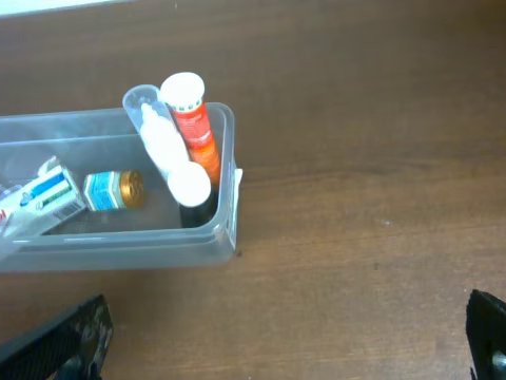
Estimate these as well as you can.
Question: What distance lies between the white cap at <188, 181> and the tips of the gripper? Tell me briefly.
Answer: It's 18.1 centimetres.

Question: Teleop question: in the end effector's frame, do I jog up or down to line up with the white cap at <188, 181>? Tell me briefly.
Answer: Go down.

